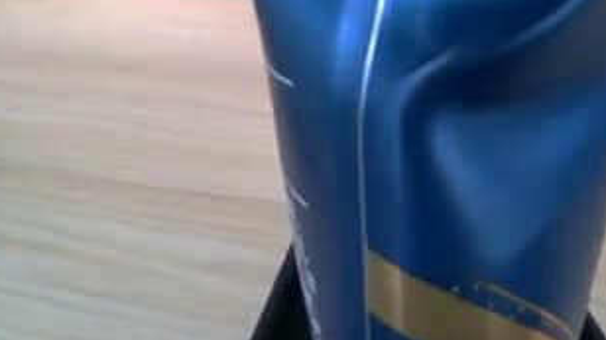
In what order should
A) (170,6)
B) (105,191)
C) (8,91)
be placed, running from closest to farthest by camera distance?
(105,191), (8,91), (170,6)

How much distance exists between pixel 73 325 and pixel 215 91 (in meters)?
0.16

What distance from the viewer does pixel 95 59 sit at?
40.5 centimetres

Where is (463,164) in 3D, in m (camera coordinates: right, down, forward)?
(0.013, 0.000, 0.052)

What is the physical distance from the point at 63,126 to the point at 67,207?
73mm

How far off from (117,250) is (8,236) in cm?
4.9

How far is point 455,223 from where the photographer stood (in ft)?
0.18

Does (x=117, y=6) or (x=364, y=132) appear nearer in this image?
(x=364, y=132)

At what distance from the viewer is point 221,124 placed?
0.32m

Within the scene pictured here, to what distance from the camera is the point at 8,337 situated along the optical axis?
221mm

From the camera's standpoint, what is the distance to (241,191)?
0.27 meters

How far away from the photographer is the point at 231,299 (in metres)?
0.22

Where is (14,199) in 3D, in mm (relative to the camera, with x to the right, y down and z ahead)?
(-122, 14, 290)

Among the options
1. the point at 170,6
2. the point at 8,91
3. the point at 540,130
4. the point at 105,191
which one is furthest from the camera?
the point at 170,6

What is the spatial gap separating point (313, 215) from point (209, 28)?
37.7cm

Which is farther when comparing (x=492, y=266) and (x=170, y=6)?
(x=170, y=6)

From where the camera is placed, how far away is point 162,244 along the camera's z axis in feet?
0.82

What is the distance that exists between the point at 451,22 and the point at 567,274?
2.6 centimetres

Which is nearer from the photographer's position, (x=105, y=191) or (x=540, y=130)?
(x=540, y=130)

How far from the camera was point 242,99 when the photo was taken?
0.34 meters

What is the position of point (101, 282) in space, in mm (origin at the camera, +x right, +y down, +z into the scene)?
(-72, 41, 238)

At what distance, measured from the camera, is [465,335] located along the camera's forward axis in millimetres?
59
